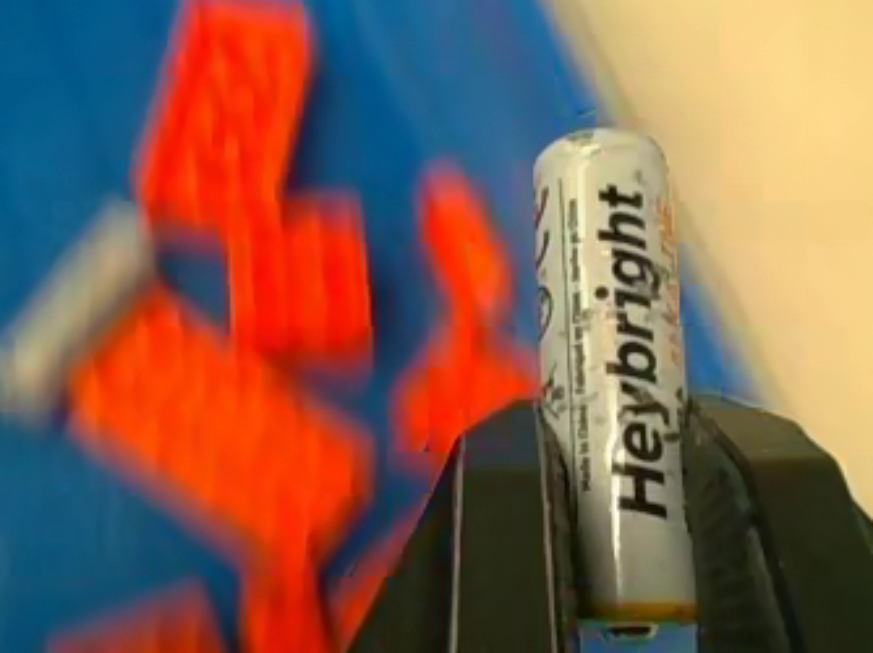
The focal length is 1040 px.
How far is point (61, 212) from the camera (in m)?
0.24
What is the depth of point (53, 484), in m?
0.21
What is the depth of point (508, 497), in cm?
7.7
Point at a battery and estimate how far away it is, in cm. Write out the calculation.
Pixel: (607, 249)
Edges: (541, 381), (682, 375)
Size in the image = √((682 - 541)² + (381 - 375)²) = 141 px
True size ≈ 1.4 cm
Distance from the camera = focal length · true size / size in the image = 1040 · 1.4 / 141 = 10.3 cm
